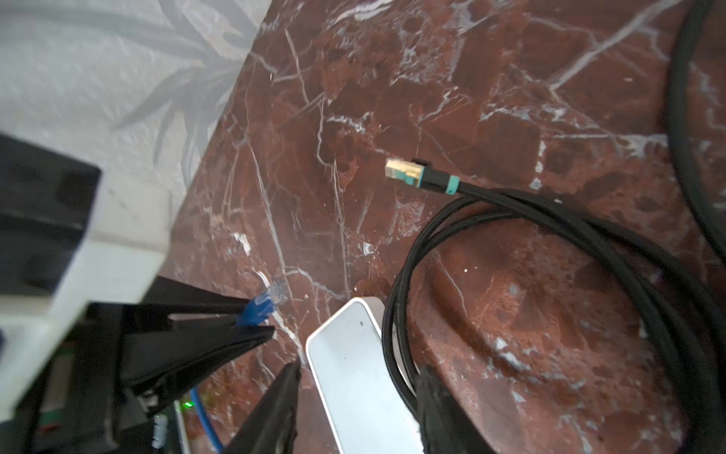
The estimated depth of the teal connector at pixel (416, 174) from the camera is 15.0 centimeters.
The actual distance between the white switch box at pixel (354, 377) and the teal connector at pixel (416, 174) is close to 13.2 centimeters.
The distance between the lens and the white switch box at pixel (354, 377) is 17.5 centimeters.
